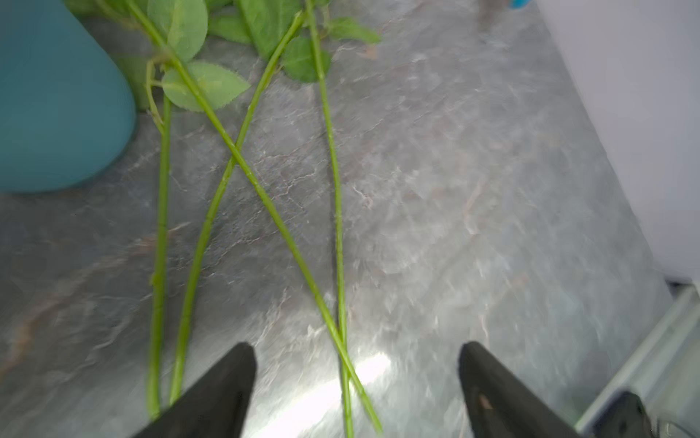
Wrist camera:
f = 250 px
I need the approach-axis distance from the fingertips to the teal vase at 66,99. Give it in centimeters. Approx. 6.6 cm.
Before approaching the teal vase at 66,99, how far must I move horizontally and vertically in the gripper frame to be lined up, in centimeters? The gripper should go 13.7 cm left and 8.2 cm up.
